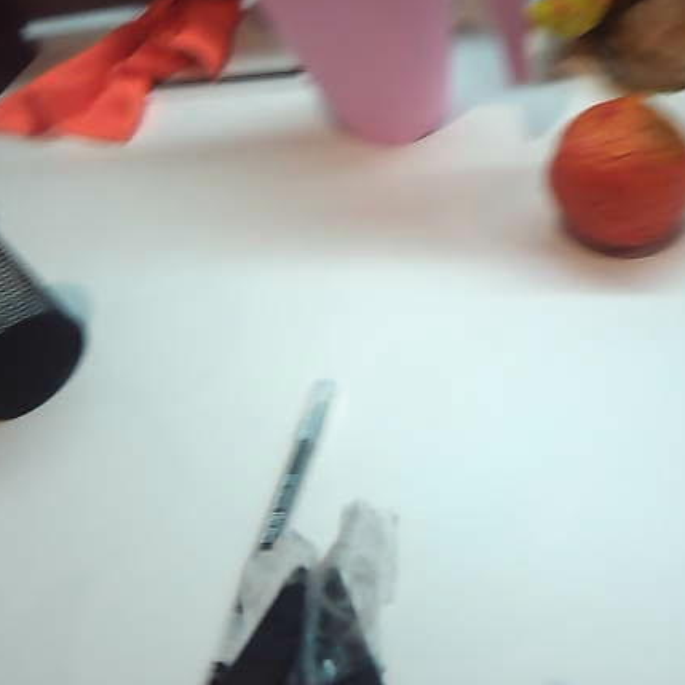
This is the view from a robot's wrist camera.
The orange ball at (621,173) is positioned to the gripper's right.
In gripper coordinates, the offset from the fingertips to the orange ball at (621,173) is 11.4 cm to the right, 4.5 cm down and 26.0 cm forward.
